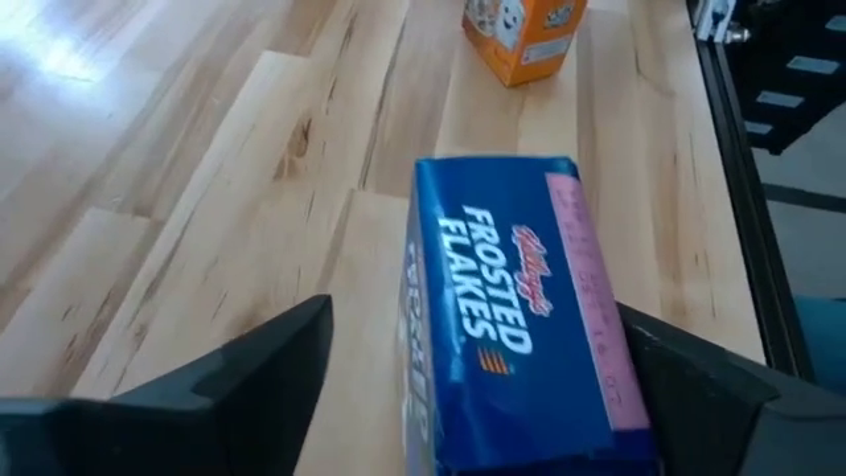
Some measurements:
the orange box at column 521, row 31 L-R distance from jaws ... 5 cm right
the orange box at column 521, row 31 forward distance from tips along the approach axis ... 19 cm
